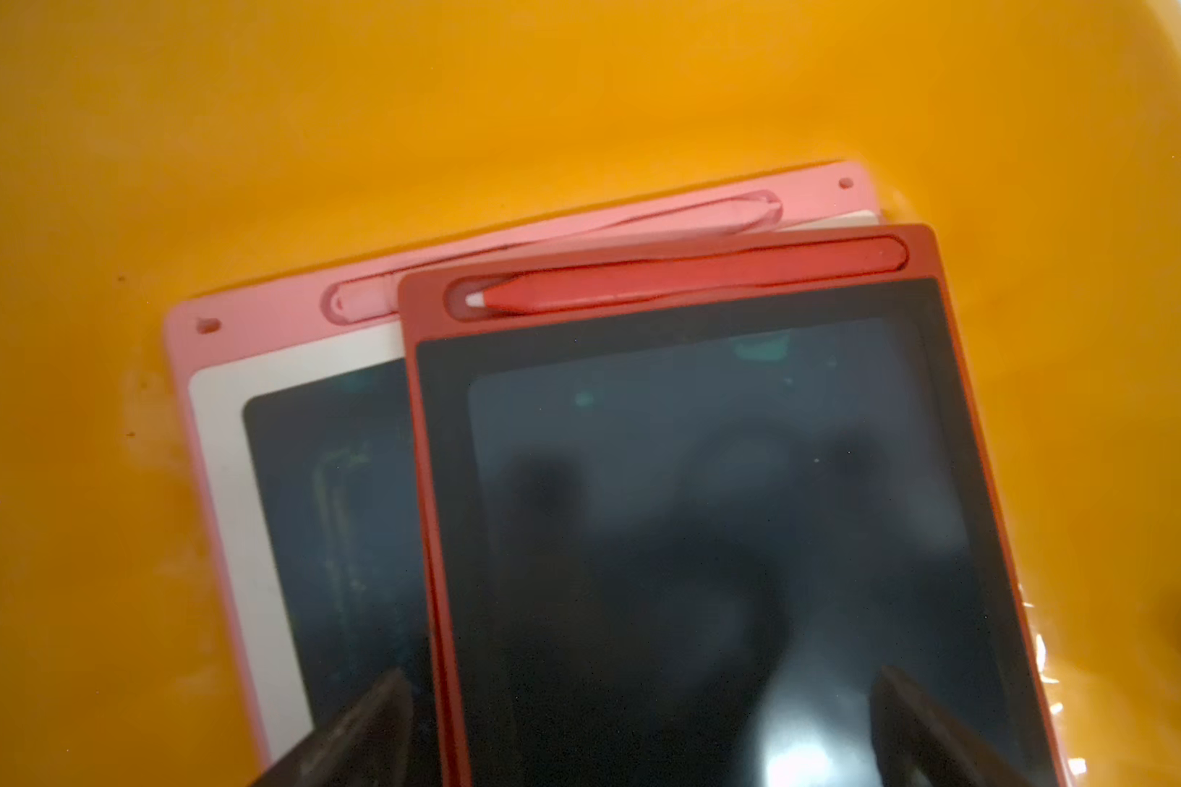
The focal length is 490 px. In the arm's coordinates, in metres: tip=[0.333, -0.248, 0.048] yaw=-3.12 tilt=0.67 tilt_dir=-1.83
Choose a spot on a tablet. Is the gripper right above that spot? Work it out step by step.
Tablet: at (710, 519)
Spot straight below the gripper: (626, 667)
Error right in the image ≈ 0.021 m
Error up in the image ≈ 0.032 m
Image right, in the arm's axes = (cos(yaw), sin(yaw)) = (cos(-3.12), sin(-3.12)) = (-1.000, -0.022)
Image up, in the arm's axes = (-sin(yaw), cos(yaw)) = (0.022, -1.000)
Move = error right * image right + error up * image up = 0.021 * (-1.000, -0.022) + 0.032 * (0.022, -1.000) = (-0.020, -0.032) m
Goal = tip + move = (0.333, -0.248) + (-0.020, -0.032) = (0.313, -0.280) m
Distance to move = sqrt((-0.020)^2 + (-0.032)^2) = 0.038 m
Lined up (within 0.02 m)? 0.038 >= 0.02, so no
